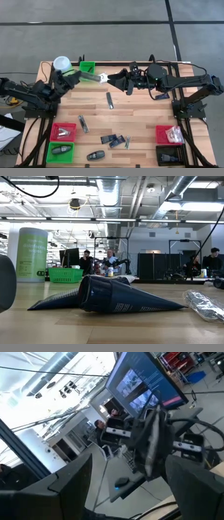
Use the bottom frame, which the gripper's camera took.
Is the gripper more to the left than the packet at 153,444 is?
yes

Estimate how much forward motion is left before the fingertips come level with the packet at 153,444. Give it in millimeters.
Roughly 137 millimeters ahead of the tips.

